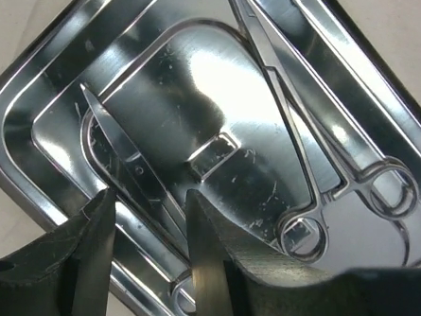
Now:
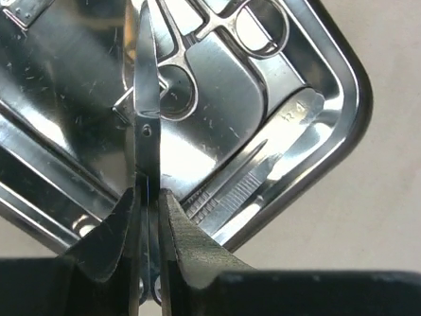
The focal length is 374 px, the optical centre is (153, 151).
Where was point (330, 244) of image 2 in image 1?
out of view
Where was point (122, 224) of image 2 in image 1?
on the gripper
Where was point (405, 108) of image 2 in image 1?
out of view
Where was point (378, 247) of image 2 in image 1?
out of view
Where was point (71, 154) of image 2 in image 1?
hidden
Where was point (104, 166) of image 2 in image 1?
hidden
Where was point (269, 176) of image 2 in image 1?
out of view
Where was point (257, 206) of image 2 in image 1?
out of view
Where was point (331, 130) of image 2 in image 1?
out of view
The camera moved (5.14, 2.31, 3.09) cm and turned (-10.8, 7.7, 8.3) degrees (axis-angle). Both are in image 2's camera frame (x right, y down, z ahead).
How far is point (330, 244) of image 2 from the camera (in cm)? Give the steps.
Same point in image 1: out of view, so can't triangulate
Depth by eye ≈ 21.8 cm
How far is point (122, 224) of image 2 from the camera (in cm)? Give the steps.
Same point in image 1: it moves with the camera, so can't triangulate
Depth by eye ≈ 10.0 cm
